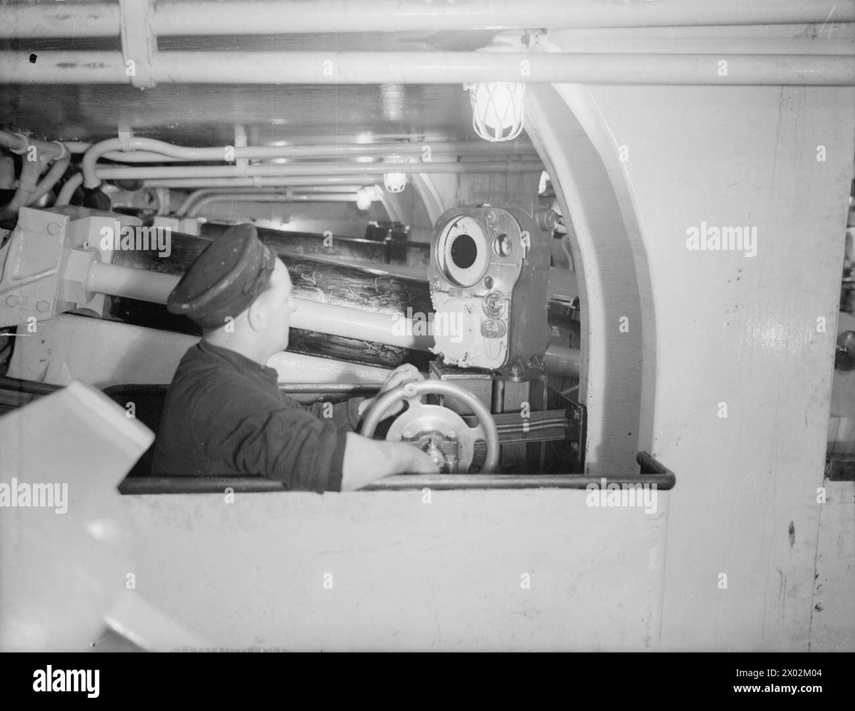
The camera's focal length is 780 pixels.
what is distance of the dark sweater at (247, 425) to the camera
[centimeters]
Roughly 172.2 centimeters.

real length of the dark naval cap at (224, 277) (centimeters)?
Roughly 24.8 centimeters.

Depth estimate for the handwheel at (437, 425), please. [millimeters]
Roughly 1963 millimeters.

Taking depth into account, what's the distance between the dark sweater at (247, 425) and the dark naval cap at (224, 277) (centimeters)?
Roughly 33.9 centimeters.

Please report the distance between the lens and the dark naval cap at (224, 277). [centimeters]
Roughly 176.6 centimeters.

